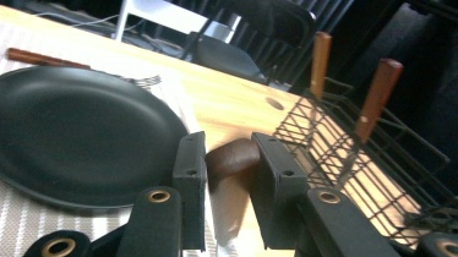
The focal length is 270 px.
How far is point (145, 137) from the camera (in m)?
0.32
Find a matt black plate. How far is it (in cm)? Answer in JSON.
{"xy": [74, 134], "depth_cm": 28.0}
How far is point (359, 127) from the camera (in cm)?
27.7
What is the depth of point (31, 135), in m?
0.25
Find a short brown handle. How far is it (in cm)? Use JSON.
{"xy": [390, 70], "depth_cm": 22.7}
